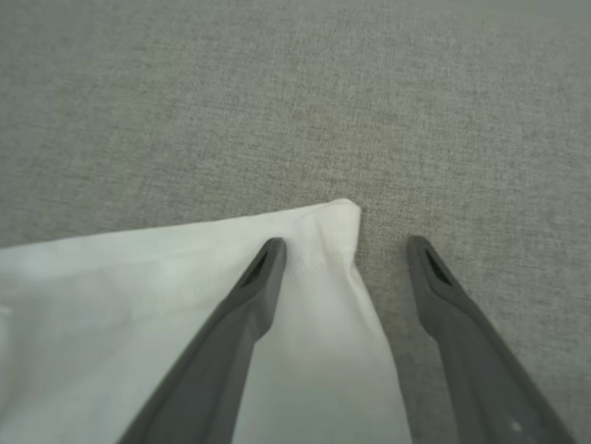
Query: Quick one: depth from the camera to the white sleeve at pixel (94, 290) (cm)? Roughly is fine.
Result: ~10 cm.
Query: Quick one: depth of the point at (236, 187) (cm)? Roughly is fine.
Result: ~11 cm.
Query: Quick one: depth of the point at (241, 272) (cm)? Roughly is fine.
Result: ~10 cm.
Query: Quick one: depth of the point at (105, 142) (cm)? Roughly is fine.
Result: ~12 cm.
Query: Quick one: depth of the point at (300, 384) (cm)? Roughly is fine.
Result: ~9 cm.
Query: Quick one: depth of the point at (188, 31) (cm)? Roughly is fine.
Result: ~13 cm.
